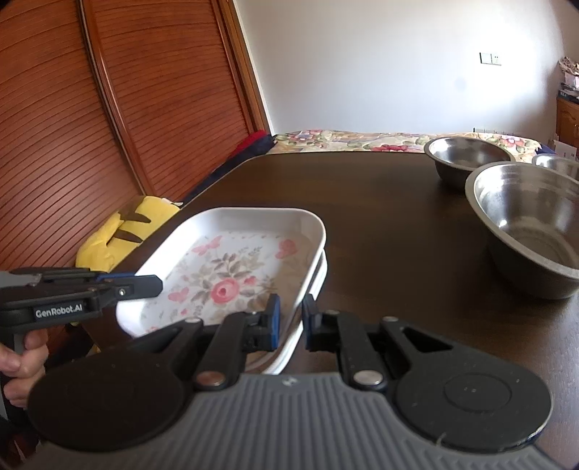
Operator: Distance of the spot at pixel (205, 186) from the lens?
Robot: 96.0 centimetres.
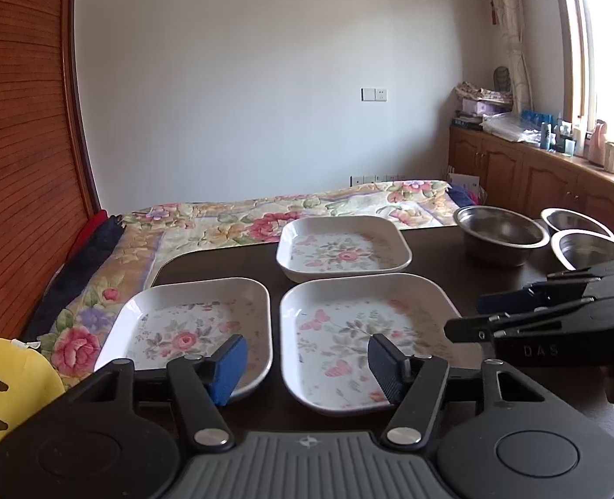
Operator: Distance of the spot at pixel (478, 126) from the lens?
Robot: 179.3 centimetres.
